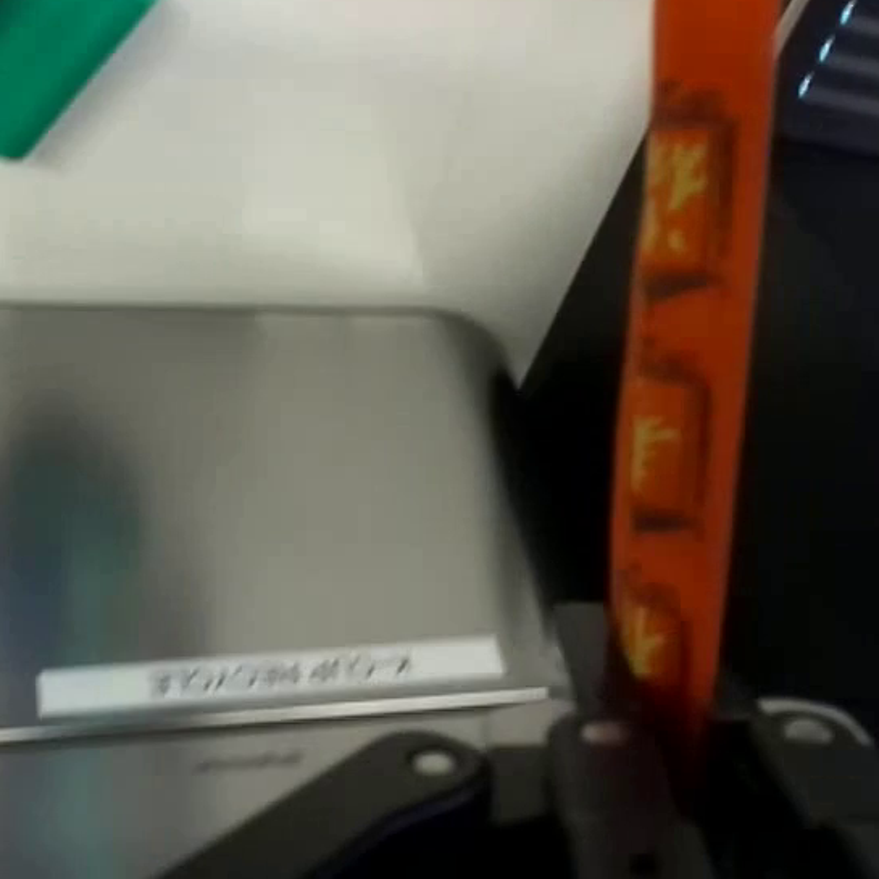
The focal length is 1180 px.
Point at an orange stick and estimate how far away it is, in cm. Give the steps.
Location: (700, 329)
Opposite edges: (624, 358), (749, 369)
Apparent span = sqrt((749 - 624)^2 + (369 - 358)^2) = 125 px
True span ≈ 1.4 cm
Distance from the camera = focal length * true span / apparent span = 1180 * 1.4 / 125 = 13.2 cm
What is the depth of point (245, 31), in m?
0.328
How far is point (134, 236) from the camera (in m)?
0.371
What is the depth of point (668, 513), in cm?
13.6
